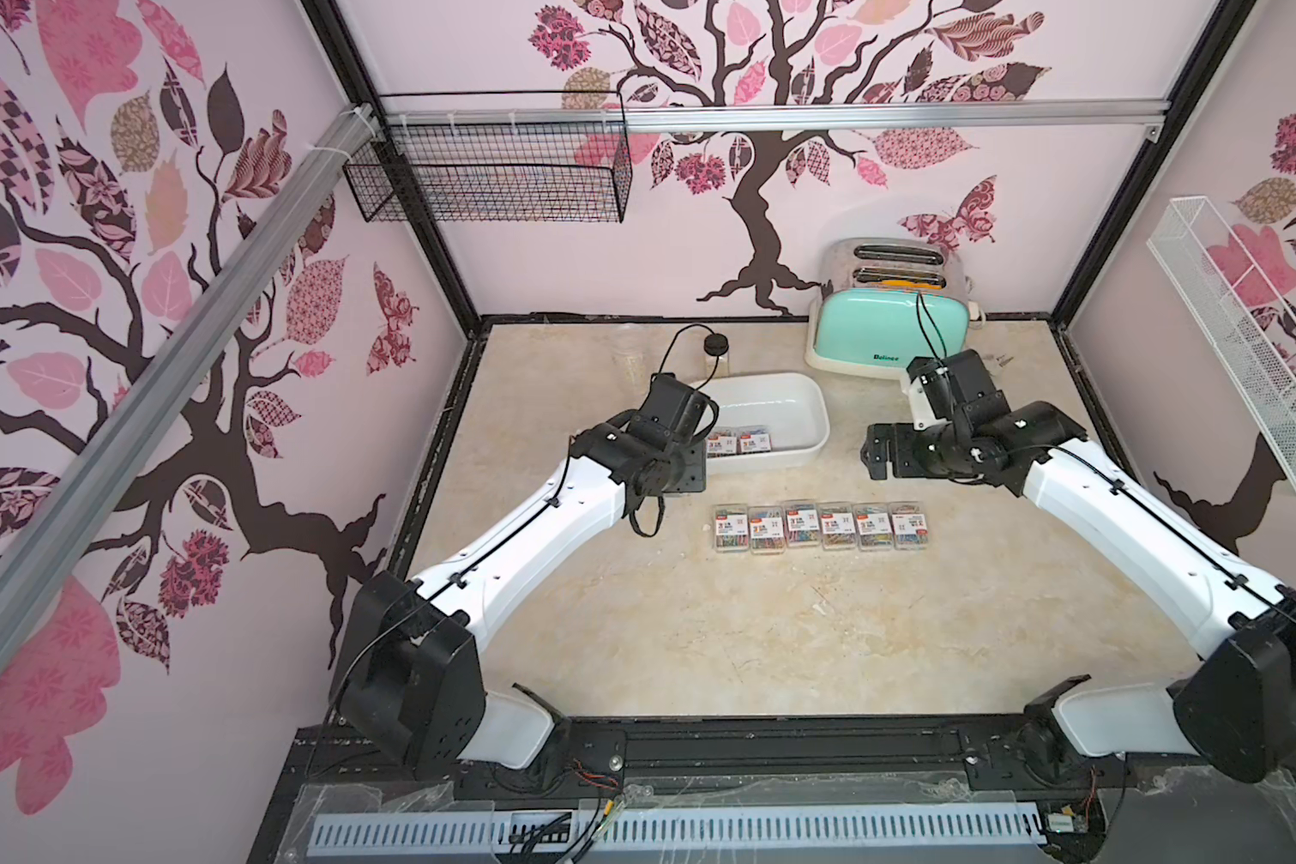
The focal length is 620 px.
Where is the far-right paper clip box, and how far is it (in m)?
(801, 520), 0.933 m
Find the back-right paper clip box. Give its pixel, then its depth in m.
(838, 520), 0.934 m
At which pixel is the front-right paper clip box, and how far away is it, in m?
(911, 532), 0.923 m
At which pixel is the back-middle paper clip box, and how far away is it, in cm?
(875, 522), 93.1 cm
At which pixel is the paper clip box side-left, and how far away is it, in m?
(764, 527), 0.929 m
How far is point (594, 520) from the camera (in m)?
0.545
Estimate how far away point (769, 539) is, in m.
0.917
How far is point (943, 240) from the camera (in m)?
1.153
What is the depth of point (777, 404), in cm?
110.7
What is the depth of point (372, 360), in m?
0.953
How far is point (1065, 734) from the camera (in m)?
0.639
